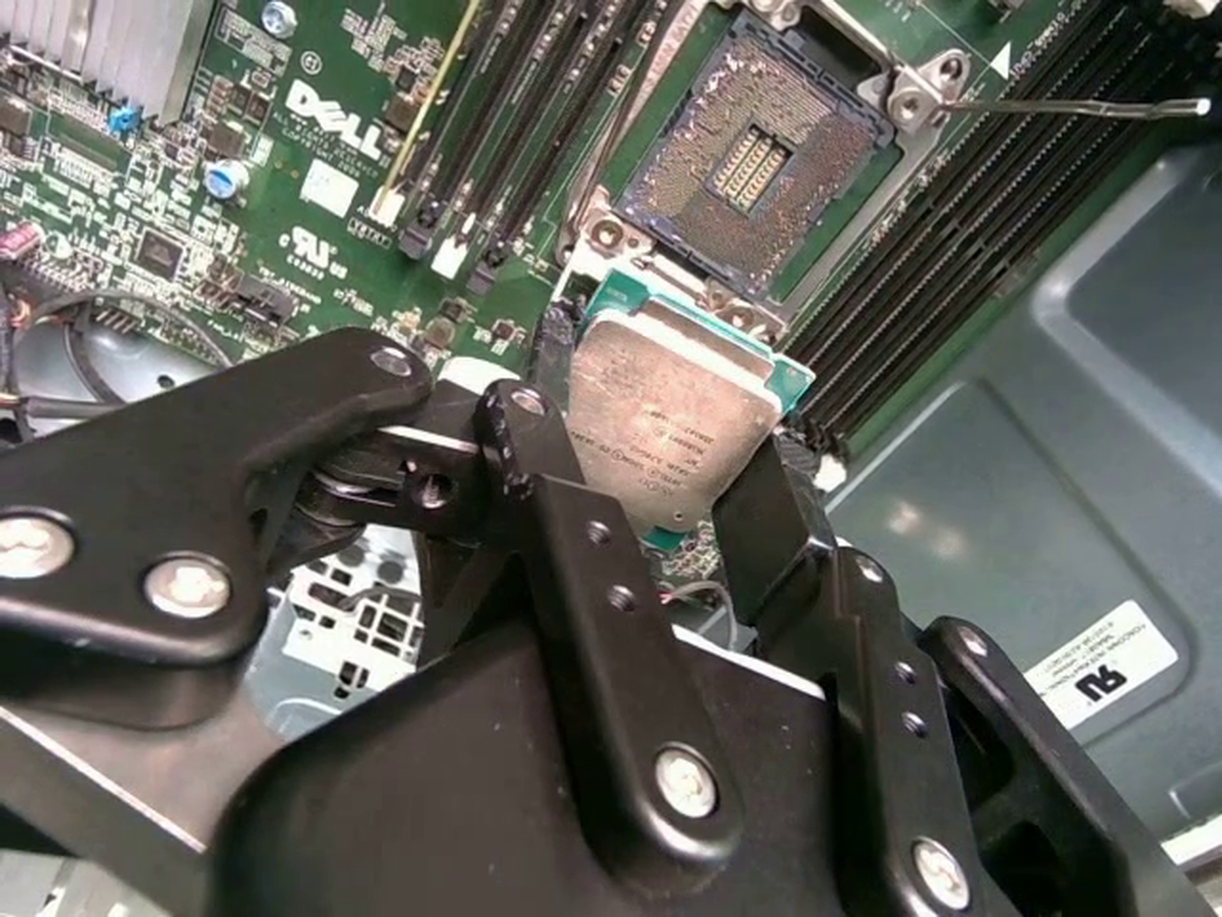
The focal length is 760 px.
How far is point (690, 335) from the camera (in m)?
0.139
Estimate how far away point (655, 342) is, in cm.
13.7
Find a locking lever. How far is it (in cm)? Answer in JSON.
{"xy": [1070, 106], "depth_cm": 15.0}
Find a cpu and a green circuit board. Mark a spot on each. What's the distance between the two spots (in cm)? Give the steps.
Cpu: at (673, 409), depth ~ 14.1 cm
Green circuit board: at (346, 172), depth ~ 20.7 cm
Difference across the image ~ 10.9 cm
Depth difference = 20.7 - 14.1 = 6.6 cm
Distance = sqrt(difference across the image**2 + depth difference**2) = sqrt(10.9**2 + 6.6**2) = 12.7 cm
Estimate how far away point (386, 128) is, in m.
0.201
